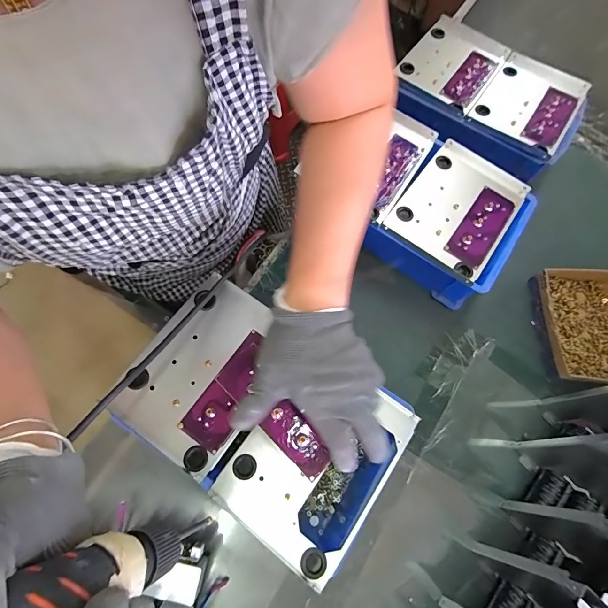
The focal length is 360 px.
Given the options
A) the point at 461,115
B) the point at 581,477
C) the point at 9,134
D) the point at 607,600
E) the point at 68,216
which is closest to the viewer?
the point at 9,134

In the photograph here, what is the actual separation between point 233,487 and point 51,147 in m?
0.340

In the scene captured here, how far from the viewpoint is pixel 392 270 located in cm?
56.6

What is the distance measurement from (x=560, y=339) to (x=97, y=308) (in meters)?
0.679

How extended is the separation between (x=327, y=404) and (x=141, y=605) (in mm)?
174

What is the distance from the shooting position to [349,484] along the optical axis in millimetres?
461

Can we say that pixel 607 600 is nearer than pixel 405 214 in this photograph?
Yes

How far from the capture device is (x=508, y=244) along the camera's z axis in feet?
1.711

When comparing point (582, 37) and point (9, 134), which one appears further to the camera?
point (582, 37)

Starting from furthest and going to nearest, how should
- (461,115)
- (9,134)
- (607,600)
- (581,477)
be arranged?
(461,115), (581,477), (607,600), (9,134)

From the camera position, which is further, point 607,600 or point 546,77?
point 546,77

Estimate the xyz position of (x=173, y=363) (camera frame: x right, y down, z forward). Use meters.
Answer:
(-0.154, 0.070, 0.420)

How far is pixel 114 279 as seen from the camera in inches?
19.60

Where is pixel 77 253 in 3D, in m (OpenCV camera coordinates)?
(-0.176, -0.039, 0.276)

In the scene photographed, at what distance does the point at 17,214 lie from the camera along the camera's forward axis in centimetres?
22.2

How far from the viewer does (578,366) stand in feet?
1.720

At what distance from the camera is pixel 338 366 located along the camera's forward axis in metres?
0.308

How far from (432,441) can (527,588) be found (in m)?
0.173

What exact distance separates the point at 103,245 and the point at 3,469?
0.162 meters

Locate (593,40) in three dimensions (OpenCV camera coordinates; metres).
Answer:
(0.708, -0.645, 0.880)

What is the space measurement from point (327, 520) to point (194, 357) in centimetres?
26.1

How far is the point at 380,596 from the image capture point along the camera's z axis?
53.7 cm

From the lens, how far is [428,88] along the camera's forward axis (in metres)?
0.614
